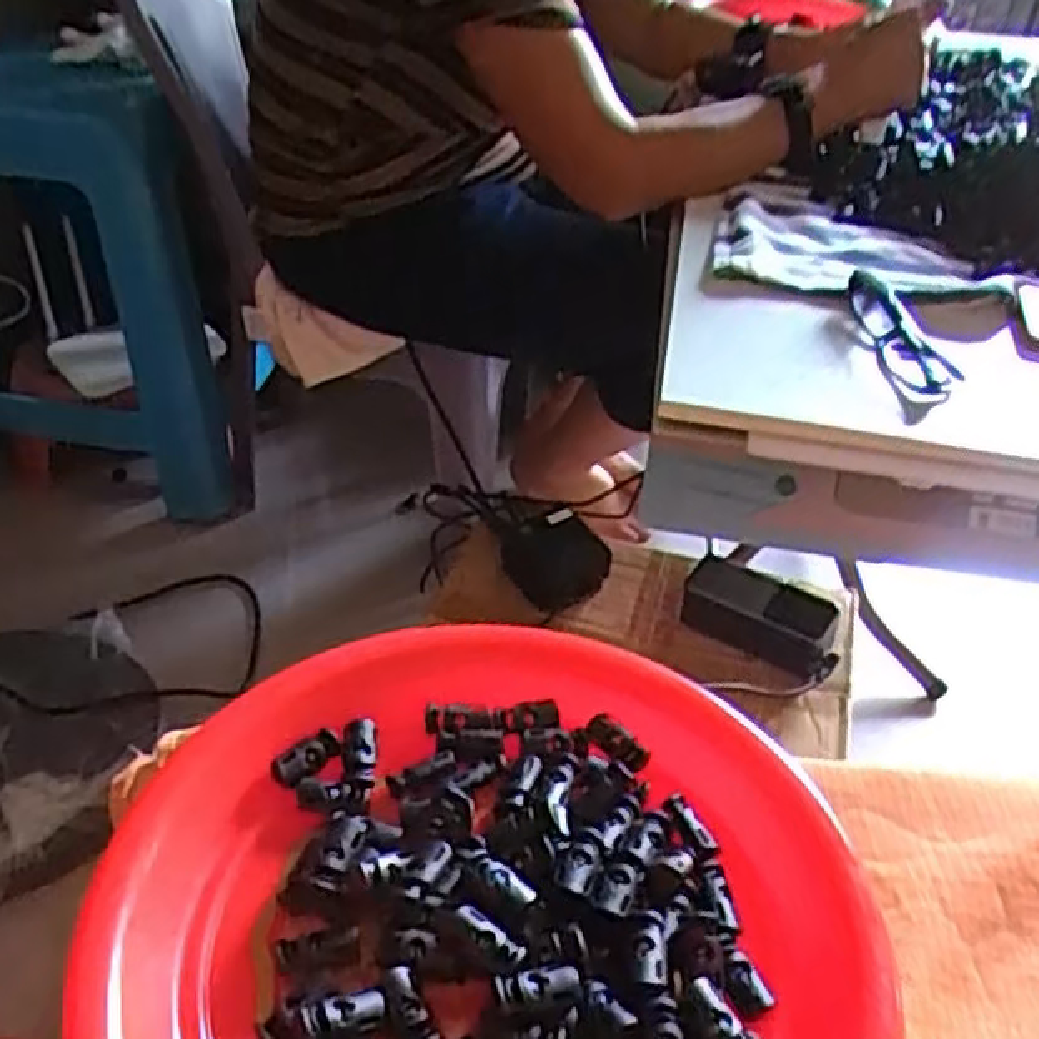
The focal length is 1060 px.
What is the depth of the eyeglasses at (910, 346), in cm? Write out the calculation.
Endpoints: (857, 270), (940, 404)
Physical size ~ 10.5 cm
Size in the image = sqrt((940 - 857)**2 + (404 - 270)**2) = 158 px
Depth = focal length * physical size / size in the image = 1060 * 10.5 / 158 = 70.4 cm
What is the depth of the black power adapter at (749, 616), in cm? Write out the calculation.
Endpoints: (685, 580), (831, 647)
Physical size ~ 14.4 cm
Size in the image = sqrt((831 - 685)**2 + (647 - 580)**2) = 161 px
Depth = focal length * physical size / size in the image = 1060 * 14.4 / 161 = 94.8 cm
